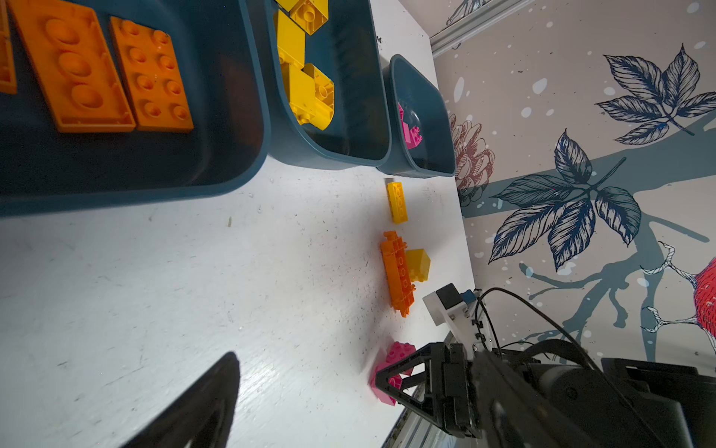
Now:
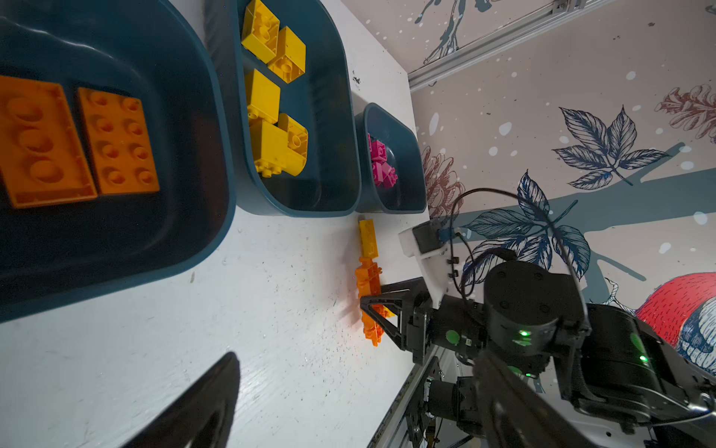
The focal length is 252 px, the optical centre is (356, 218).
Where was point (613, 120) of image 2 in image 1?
[670, 62]
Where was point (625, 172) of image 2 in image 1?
[685, 121]
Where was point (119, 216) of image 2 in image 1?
[157, 152]
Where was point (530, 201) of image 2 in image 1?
[569, 163]
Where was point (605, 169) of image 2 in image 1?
[660, 120]
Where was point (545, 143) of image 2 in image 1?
[587, 97]
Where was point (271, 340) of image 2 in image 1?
[308, 292]
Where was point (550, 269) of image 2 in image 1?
[593, 235]
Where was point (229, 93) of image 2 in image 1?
[257, 24]
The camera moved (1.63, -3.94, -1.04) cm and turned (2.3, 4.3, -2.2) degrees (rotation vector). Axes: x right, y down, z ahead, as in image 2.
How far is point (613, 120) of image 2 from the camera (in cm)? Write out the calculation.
Match in image 1: (670, 62)
Lens distortion: small, but non-square pixels can throw off triangulation
Depth ≈ 57.3 cm
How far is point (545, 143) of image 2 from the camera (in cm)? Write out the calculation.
Match in image 1: (587, 97)
Lens distortion: small, but non-square pixels can throw off triangulation
Depth ≈ 64.6 cm
